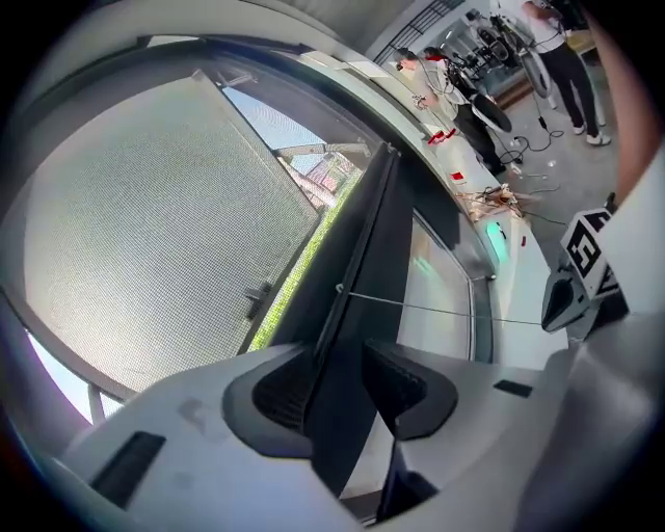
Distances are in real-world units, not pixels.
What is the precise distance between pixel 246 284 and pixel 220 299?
83 millimetres

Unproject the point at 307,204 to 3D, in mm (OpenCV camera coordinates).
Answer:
(-112, -233, 578)

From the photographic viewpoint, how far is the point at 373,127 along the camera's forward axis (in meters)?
0.31

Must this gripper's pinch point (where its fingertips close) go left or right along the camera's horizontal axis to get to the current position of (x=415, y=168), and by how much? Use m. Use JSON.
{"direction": "right", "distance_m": 0.210}

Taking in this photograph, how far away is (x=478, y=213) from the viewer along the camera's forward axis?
76.3 centimetres

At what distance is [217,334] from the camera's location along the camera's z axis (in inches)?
12.96

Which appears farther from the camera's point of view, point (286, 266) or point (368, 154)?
point (286, 266)

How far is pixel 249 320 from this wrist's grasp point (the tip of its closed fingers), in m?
0.38

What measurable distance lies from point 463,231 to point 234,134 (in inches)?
33.31

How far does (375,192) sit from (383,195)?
0.046 feet

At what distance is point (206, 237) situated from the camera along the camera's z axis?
0.33m

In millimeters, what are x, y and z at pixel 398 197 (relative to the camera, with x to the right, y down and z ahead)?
(93, -99, 215)

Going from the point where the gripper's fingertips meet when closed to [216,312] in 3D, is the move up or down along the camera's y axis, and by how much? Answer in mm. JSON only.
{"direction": "down", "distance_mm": 69}

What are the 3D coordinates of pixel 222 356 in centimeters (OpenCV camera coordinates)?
(-29.9, 24.5, 32.7)

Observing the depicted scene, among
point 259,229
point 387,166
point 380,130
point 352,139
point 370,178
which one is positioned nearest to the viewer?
point 370,178

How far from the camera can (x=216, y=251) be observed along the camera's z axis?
1.155 ft

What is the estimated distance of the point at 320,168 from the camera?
1.551 feet

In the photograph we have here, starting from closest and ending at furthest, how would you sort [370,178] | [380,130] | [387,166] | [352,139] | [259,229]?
[370,178] < [387,166] < [380,130] < [352,139] < [259,229]

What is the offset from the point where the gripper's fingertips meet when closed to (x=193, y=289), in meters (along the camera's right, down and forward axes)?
(-0.351, 0.007, 0.191)

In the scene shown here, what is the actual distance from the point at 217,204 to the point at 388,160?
0.44 meters

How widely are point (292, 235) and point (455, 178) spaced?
3.725 ft

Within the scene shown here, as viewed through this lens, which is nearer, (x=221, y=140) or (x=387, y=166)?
(x=387, y=166)

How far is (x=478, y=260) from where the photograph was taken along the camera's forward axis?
518 mm

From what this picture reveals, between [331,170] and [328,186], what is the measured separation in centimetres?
6.3

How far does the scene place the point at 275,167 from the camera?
477mm

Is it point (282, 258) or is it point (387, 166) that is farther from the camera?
point (282, 258)

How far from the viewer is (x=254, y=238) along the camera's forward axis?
0.44 metres
